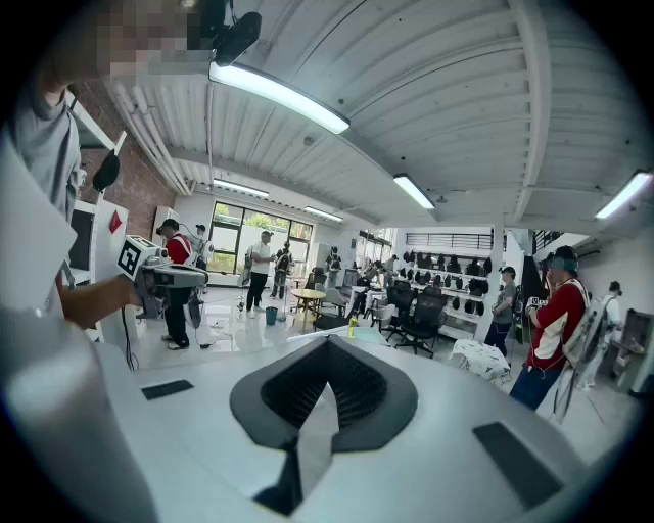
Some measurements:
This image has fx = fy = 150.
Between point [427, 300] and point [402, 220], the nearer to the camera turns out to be point [427, 300].
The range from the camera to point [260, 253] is 2.77 m.
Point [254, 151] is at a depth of 2.11 m.
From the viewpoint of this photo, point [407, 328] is 2.25 m away.
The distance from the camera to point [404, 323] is 2.44 m.
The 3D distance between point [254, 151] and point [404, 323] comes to 3.87 m.
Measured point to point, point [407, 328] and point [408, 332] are 0.10 m apart.
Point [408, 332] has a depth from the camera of 2.16 m.
